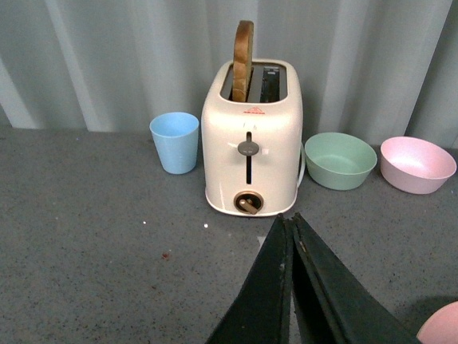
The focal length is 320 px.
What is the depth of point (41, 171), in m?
0.536
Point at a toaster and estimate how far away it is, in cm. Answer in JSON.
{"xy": [254, 166], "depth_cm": 39.0}
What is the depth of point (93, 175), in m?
0.532
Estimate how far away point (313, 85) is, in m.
0.588
